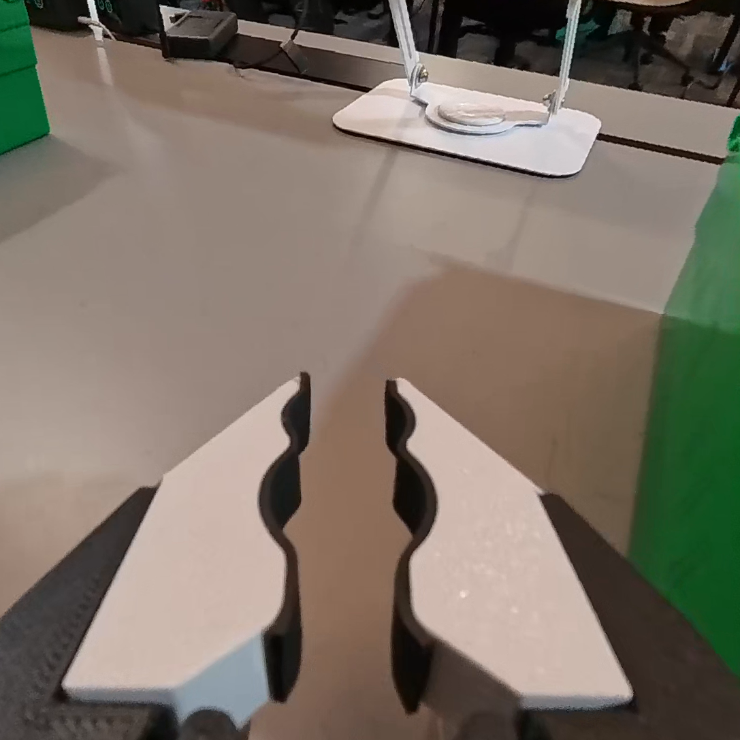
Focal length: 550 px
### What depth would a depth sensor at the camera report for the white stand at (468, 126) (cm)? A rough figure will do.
Estimated at 52 cm.

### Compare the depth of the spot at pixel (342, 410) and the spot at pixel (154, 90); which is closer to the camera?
The nearer one is the spot at pixel (342, 410).

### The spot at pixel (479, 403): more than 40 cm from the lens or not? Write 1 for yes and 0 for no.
0

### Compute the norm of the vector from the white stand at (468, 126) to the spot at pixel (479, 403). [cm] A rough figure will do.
Straight line: 35 cm.

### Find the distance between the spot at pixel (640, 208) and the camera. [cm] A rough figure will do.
It's 44 cm away.

